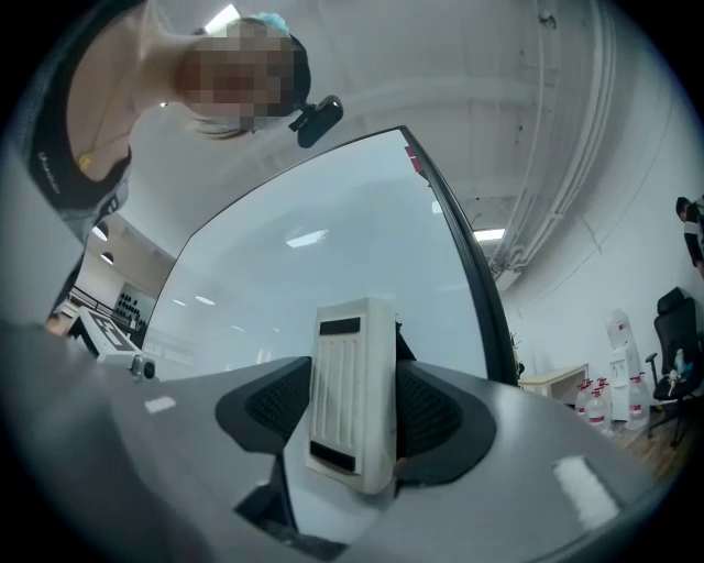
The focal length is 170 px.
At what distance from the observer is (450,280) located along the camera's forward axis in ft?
0.487

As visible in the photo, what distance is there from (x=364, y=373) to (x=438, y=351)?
81mm

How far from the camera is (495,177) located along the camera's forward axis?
1.592m

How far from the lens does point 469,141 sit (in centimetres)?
135.4

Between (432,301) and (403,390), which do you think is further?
(432,301)

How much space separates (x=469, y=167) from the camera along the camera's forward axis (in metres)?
1.615

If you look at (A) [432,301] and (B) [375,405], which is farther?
(A) [432,301]

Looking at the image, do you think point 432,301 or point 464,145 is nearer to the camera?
point 432,301

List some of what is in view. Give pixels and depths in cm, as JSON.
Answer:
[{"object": "eraser", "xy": [354, 395], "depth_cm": 7.8}]

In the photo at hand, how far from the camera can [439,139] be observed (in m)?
1.423

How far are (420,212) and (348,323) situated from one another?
174 mm

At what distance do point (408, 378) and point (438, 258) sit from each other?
4.95 inches

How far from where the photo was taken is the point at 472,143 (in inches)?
53.60

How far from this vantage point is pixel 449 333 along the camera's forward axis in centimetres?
12.9

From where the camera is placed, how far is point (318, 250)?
0.753 ft

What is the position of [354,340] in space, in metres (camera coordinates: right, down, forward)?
(0.001, 0.035, 0.091)

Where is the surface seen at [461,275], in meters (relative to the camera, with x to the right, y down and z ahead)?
(0.106, -0.004, 0.147)

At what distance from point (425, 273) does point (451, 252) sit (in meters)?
0.038
